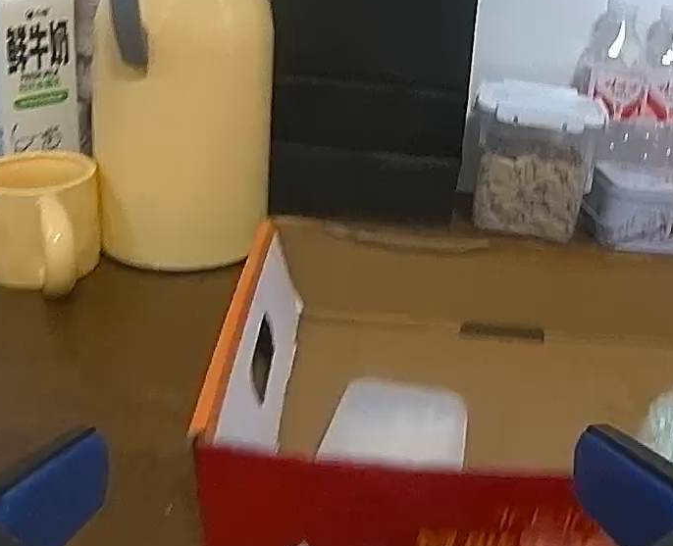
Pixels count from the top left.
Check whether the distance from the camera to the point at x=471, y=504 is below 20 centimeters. No
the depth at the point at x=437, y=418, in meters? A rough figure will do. Its depth is about 0.34 meters.
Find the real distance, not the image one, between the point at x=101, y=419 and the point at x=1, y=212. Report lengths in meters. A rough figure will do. Straight line: 0.19 meters.
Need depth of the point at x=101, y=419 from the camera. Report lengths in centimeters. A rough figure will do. It's about 38 centimeters away.
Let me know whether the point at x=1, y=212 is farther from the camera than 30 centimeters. Yes
